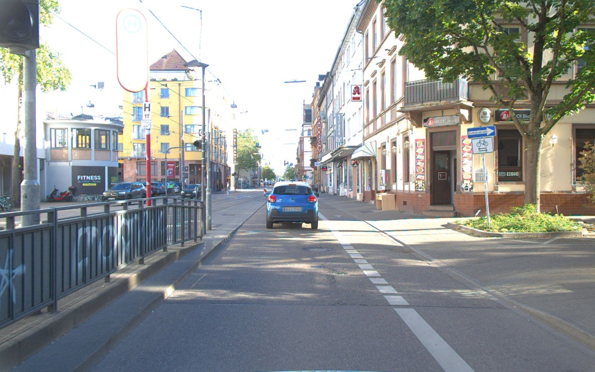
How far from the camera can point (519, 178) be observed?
65.4ft

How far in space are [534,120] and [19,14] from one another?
49.8ft

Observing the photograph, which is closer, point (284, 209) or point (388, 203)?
point (284, 209)

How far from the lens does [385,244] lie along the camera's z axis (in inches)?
518

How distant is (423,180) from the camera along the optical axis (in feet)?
69.6

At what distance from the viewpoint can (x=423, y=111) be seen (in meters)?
20.9

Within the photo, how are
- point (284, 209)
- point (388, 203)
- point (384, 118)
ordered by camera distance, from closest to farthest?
point (284, 209) → point (388, 203) → point (384, 118)

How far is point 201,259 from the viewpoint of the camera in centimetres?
967

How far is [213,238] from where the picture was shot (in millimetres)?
13190

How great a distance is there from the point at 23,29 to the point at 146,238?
3.91 m

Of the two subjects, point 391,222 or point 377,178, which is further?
point 377,178

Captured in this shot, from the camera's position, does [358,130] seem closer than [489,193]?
No

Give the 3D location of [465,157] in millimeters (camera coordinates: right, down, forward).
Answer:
(6633, -1087, 19876)

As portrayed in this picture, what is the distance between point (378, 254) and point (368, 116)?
79.5ft

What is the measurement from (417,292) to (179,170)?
75447mm

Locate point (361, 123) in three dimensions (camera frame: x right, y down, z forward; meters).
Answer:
(4.76, -4.39, 37.28)

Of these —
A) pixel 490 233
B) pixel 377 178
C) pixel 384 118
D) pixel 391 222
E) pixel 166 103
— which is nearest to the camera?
pixel 490 233

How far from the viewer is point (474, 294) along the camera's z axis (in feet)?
23.7

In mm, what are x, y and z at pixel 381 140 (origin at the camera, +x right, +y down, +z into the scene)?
(4856, -2495, 29366)

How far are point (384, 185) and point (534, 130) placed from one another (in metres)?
11.3

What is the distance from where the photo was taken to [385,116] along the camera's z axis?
2785 centimetres

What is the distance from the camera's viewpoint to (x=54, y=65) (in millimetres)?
32903

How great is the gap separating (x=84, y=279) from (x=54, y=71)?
3150 centimetres
